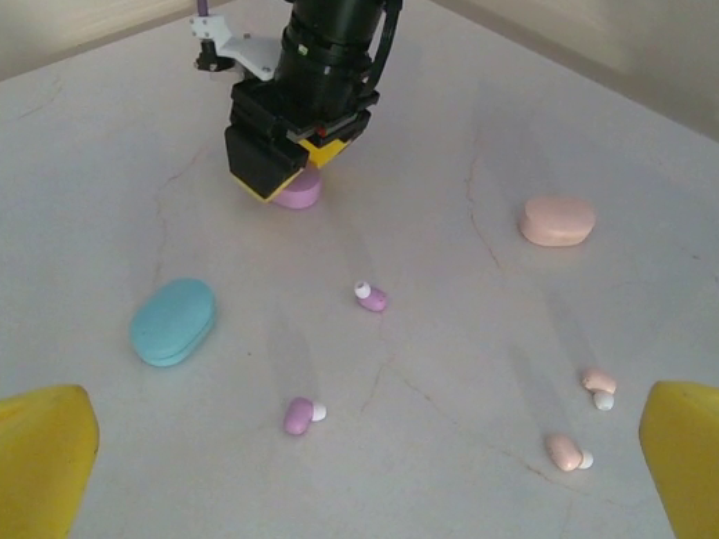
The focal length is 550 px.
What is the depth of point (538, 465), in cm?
32.6
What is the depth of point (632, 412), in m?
0.35
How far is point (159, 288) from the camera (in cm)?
38.9
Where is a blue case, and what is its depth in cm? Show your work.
Position in the image: (172, 324)
Edges: (139, 356), (208, 288)
Size in pixels = sqrt((208 - 139)**2 + (356 - 288)**2) = 97 px
Actual size ~ 5.9 cm
Depth = focal length * actual size / size in pixels = 550 * 5.9 / 97 = 33.5 cm
